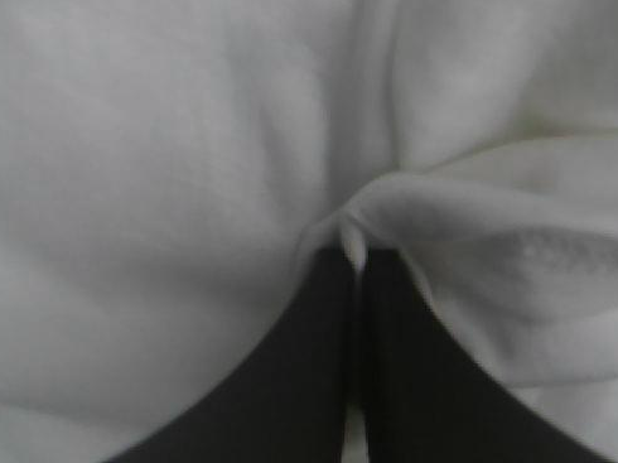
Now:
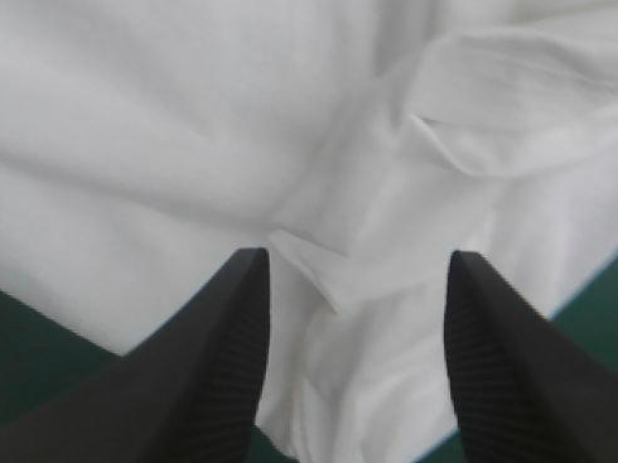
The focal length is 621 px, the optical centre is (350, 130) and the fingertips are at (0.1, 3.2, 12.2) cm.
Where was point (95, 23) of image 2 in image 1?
out of view
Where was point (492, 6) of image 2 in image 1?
[480, 116]
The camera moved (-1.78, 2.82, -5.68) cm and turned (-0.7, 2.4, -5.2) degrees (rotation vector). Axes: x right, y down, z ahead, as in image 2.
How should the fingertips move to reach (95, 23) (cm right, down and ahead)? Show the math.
In image 1: out of view, so can't triangulate
Depth ~ 18.2 cm
Right of the camera = (x - centre x) * depth / focal length = (95 - 350) * 18.2 / 621 = -7.5 cm
Down from the camera = (y - centre y) * depth / focal length = (23 - 130) * 18.2 / 621 = -3.1 cm
Offset = (right, down, depth) - fingertips = (-7.5, -3.1, 18.2) - (0.1, 3.2, 12.2) = (-7.6, -6.3, 6.0) cm
Between the fingers? no
